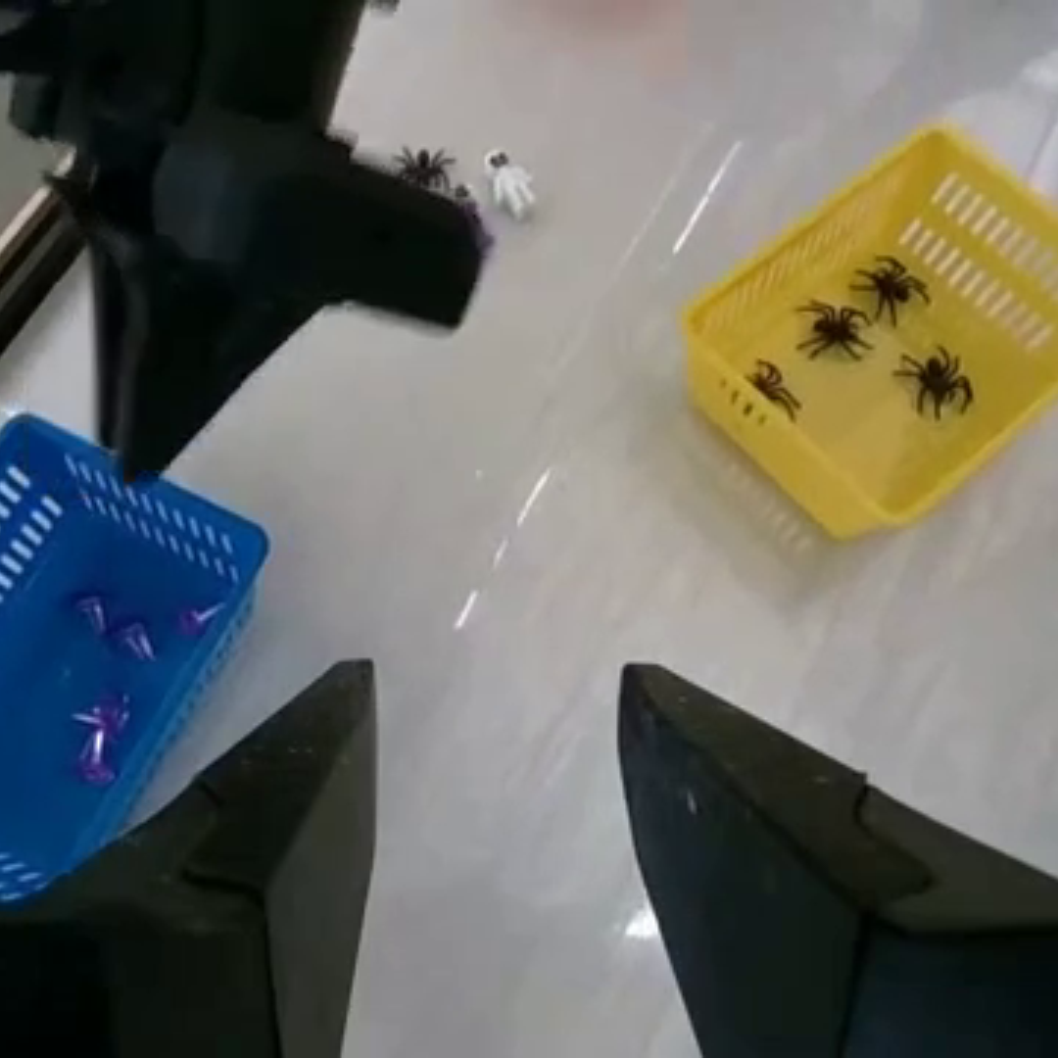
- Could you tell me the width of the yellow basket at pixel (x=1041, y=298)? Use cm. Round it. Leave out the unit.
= 15
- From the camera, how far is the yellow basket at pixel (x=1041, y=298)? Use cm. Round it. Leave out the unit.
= 39
